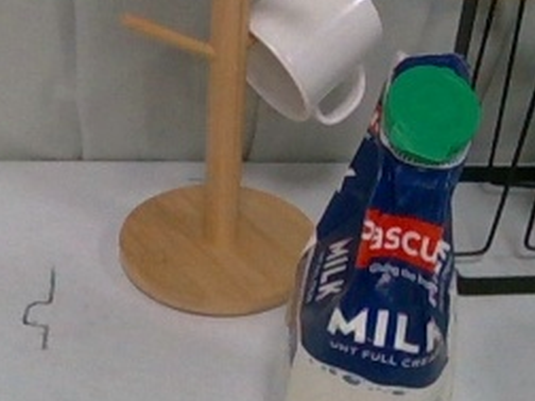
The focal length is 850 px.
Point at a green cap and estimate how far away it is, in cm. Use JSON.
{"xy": [429, 111], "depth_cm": 26.8}
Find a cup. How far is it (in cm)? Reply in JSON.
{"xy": [317, 26], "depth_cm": 46.5}
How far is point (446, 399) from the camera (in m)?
0.317
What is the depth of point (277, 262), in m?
0.515
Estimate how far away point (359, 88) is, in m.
0.515
